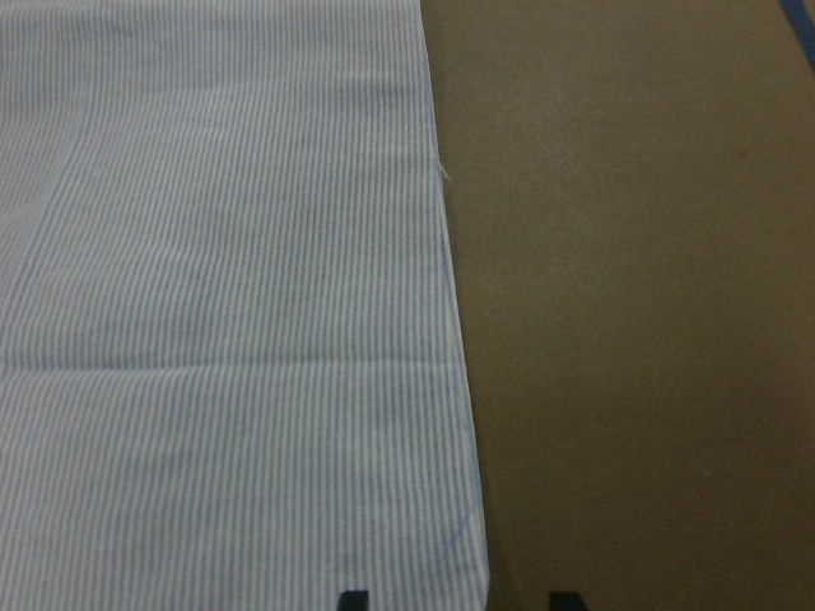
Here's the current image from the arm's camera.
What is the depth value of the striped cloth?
0.196 m
